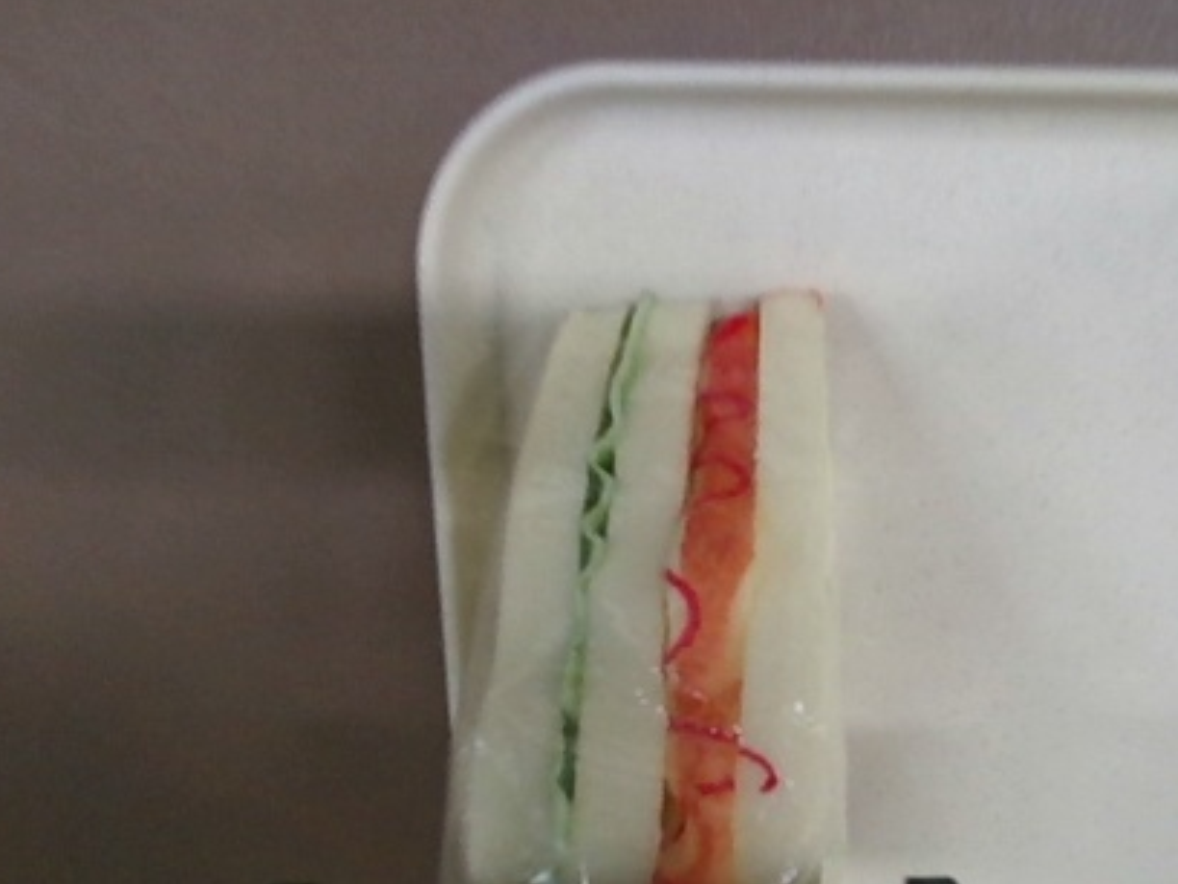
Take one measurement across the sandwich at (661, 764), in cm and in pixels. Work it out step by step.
Actual size ≈ 5.1 cm
Endpoints: (454, 764), (844, 764)
Size in the image = 844 - 454 = 390 px
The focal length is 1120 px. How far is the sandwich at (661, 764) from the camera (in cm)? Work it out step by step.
Distance = focal length * actual size / size in the image = 1120 * 5.1 / 390 = 14.6 cm
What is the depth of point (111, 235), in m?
0.21
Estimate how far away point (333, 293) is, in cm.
21.0
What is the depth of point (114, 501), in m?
0.22
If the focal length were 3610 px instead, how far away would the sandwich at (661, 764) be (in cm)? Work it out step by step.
Distance = focal length * actual size / size in the image = 3610 * 5.1 / 390 = 47.2 cm
